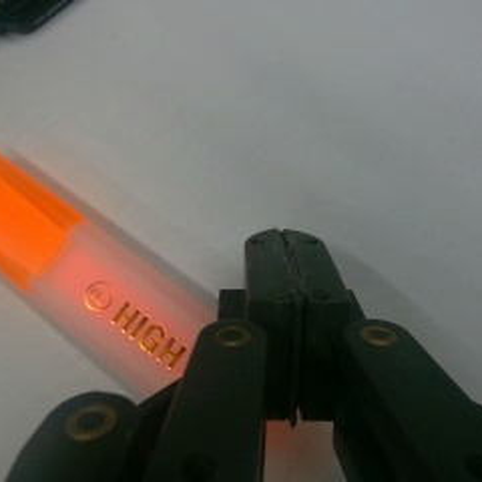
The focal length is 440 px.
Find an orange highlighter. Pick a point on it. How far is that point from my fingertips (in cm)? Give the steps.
Where the fingertips would meet: pixel (276, 265), depth ≈ 11.2 cm
Orange highlighter: pixel (69, 270), depth ≈ 11.9 cm
Ahead = object depth − fingertip depth = 11.9 − 11.2 = 0.7 cm
Right of the fingertips ≈ -5.6 cm
Down from the fingertips ≈ 0.2 cm
Total distance = √(ahead² + right² + down²) = √(0.7² + (-5.6)² + 0.2²) = 5.6 cm
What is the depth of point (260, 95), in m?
0.127
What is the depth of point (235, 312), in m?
0.082
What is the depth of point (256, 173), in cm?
12.2
